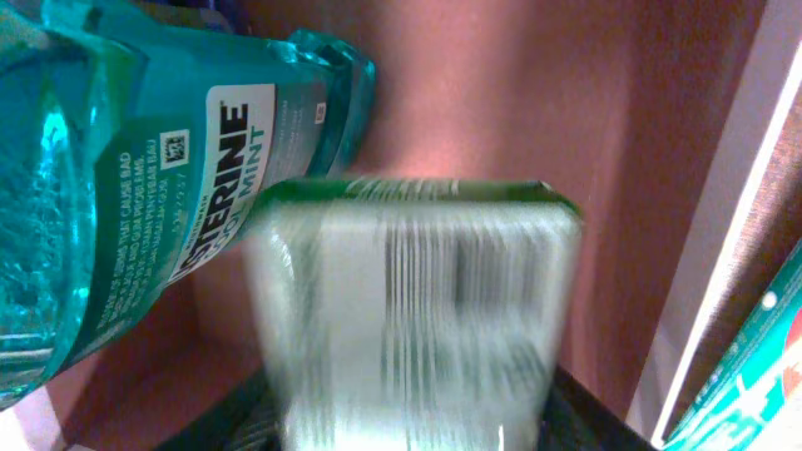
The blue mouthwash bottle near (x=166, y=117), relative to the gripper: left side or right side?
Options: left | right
left
